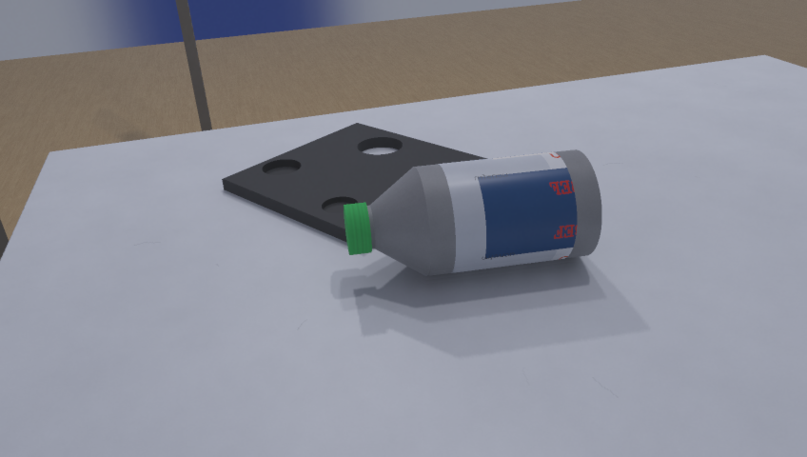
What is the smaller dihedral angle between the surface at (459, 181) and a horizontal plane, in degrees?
23 deg
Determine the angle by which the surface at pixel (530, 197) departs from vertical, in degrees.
40 deg
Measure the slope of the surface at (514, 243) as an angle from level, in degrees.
85 deg
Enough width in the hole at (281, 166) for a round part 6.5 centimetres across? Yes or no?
no
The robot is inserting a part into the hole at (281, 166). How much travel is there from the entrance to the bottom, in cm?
0.7 centimetres
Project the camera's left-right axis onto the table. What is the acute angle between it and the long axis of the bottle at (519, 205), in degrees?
10 deg
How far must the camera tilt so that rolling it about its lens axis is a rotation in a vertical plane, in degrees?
29 deg
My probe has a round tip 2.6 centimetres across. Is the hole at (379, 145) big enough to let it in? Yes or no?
yes
